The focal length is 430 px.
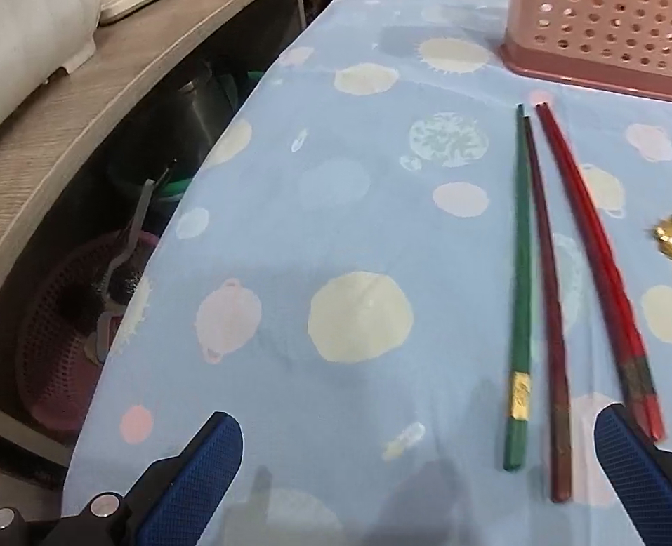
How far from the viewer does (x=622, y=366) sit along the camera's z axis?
0.154 metres

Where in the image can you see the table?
(344, 166)

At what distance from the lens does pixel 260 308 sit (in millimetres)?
203

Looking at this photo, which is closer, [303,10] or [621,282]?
[621,282]

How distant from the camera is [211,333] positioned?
0.652ft

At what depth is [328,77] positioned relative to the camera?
1.037 ft

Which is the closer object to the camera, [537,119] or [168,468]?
[168,468]

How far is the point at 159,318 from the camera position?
21.0 centimetres

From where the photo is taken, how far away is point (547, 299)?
18.2 centimetres

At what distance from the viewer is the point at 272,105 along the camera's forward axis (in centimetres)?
30.6

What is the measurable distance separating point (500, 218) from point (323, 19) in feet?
1.074

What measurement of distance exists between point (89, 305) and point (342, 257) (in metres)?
0.525

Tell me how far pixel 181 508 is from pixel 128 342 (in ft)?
0.480

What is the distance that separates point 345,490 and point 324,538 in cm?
2.1

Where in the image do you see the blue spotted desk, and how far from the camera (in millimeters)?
(344, 222), 226 millimeters

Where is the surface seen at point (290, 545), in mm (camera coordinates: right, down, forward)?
(-21, 101, 138)

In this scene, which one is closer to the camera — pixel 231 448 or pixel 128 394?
pixel 231 448

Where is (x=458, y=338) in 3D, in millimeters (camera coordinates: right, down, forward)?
(52, 28, 178)

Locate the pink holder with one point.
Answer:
(611, 26)

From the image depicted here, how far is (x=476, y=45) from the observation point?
33.0cm
